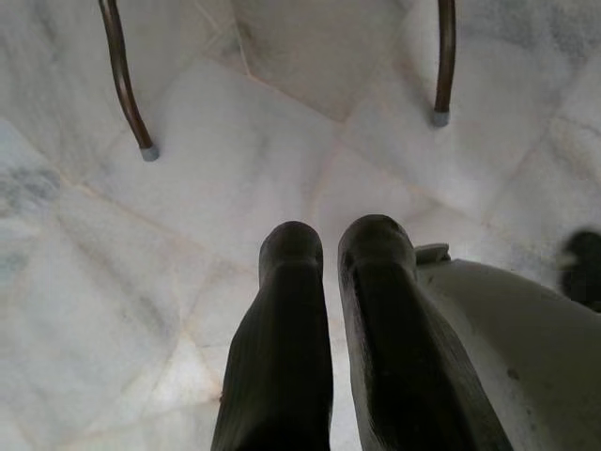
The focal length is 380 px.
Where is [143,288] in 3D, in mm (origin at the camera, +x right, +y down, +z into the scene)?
(-259, 103, 619)

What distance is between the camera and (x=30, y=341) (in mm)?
640

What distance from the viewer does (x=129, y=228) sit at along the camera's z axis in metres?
0.612

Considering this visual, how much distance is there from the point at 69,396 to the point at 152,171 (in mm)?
408

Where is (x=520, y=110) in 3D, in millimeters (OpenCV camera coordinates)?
(324, -171, 570)

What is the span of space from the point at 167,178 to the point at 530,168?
0.551 metres

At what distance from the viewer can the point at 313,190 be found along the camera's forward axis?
59.0 centimetres

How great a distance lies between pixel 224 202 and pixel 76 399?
1.385 ft

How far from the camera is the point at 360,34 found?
1.921 ft

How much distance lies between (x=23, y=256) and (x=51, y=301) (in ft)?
0.285

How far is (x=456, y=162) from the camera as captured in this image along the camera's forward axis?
571 millimetres

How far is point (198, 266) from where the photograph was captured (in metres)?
0.612

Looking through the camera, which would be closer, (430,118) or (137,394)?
(430,118)

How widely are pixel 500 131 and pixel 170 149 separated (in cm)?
50.3

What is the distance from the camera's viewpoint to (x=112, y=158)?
1.983 ft

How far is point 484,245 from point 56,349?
710mm

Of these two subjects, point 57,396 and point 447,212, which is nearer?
point 447,212

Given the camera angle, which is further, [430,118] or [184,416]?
[184,416]

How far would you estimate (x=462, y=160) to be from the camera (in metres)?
0.570

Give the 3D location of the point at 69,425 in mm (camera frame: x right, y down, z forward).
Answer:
(-396, 339, 648)

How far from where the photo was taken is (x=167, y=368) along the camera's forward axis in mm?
632
